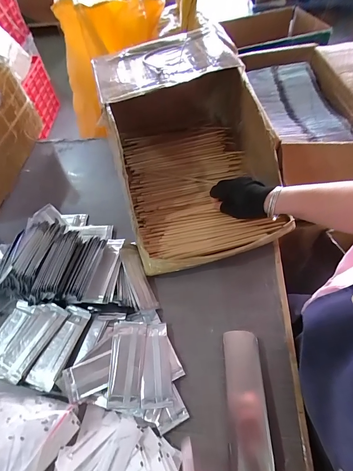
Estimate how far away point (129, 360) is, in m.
0.43
